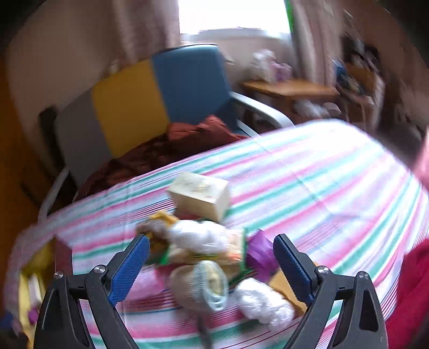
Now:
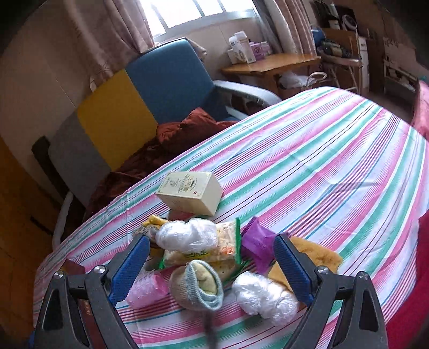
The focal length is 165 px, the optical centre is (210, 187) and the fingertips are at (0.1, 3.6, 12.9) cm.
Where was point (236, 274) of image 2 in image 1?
[238, 280]
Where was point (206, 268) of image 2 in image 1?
[215, 269]
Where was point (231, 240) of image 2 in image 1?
[239, 247]
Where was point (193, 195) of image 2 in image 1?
[207, 198]
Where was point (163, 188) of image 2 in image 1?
[175, 186]
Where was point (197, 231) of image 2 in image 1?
[211, 233]
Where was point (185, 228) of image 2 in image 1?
[199, 228]
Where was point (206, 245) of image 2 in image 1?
[217, 248]
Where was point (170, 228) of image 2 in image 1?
[184, 226]
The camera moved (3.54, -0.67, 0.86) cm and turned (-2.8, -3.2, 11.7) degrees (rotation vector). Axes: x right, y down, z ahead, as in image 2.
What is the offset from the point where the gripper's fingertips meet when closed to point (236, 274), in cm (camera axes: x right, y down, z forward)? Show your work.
Same point in image 1: (238, 280)
Lens distortion: too large to triangulate
Depth by eye ≈ 18.1 cm
Right of the camera ≈ 3.2 cm
Down from the camera ≈ 10.7 cm
Offset = (right, down, depth) - fingertips = (3.2, 10.7, 18.1) - (0.1, 3.6, 12.9) = (3.1, 7.1, 5.2) cm
Between the fingers? no
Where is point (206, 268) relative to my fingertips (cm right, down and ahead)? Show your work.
Same point in image 1: (215, 269)
Lens distortion: too large to triangulate
Depth by eye ≈ 15.5 cm
Right of the camera ≈ -0.4 cm
Down from the camera ≈ 8.2 cm
Offset = (right, down, depth) - fingertips = (-0.4, 8.2, 15.5) - (0.1, 3.6, 12.9) = (-0.5, 4.6, 2.6) cm
Between the fingers? no
